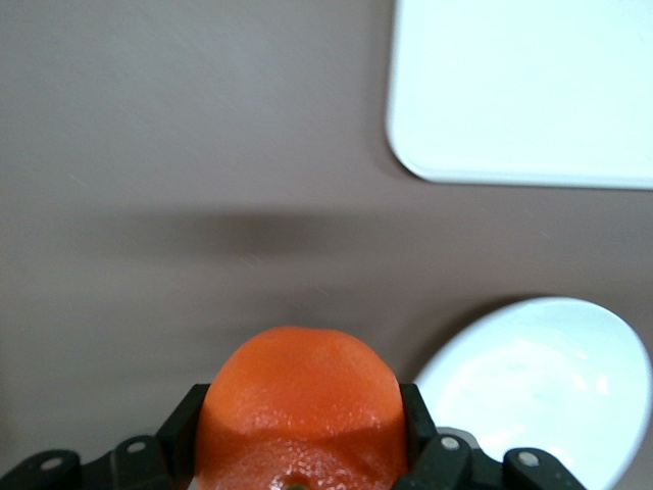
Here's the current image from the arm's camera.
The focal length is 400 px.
[INFO] the orange at x=296, y=398 z-depth: 11.9 cm
[INFO] the point at x=497, y=183 vs the point at x=392, y=456 nearer: The point at x=392, y=456
[INFO] the point at x=612, y=162 depth estimate: 30.6 cm
[INFO] depth excess of the point at x=621, y=337 over the point at x=344, y=391: 19.1 cm
[INFO] distance from the point at x=344, y=391 to the orange at x=296, y=398: 1.5 cm
[INFO] viewer distance to the point at x=447, y=443: 11.0 cm
[INFO] camera-to-point at x=166, y=253 distance: 25.0 cm
[INFO] straight-line distance the point at x=166, y=253 to the point at x=392, y=456: 18.8 cm
